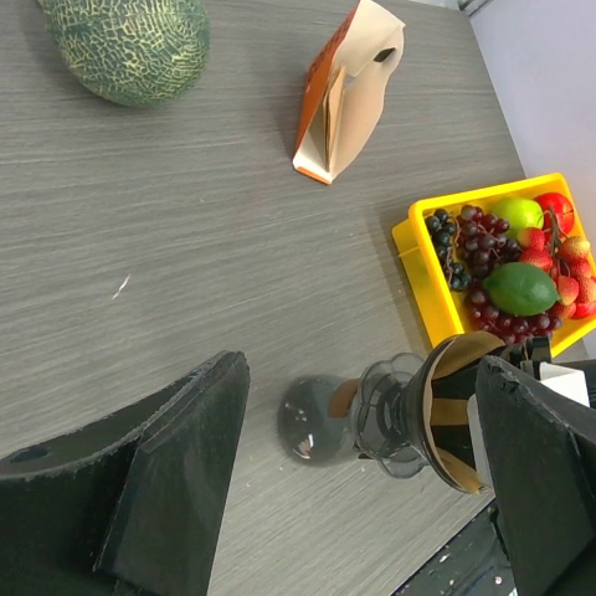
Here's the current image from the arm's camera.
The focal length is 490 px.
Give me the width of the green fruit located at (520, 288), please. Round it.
To fit around the green fruit located at (520, 288), the fingers should spread 0.07 m.
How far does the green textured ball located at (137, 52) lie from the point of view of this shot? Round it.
From the lens, the green textured ball located at (137, 52) is about 0.36 m away.
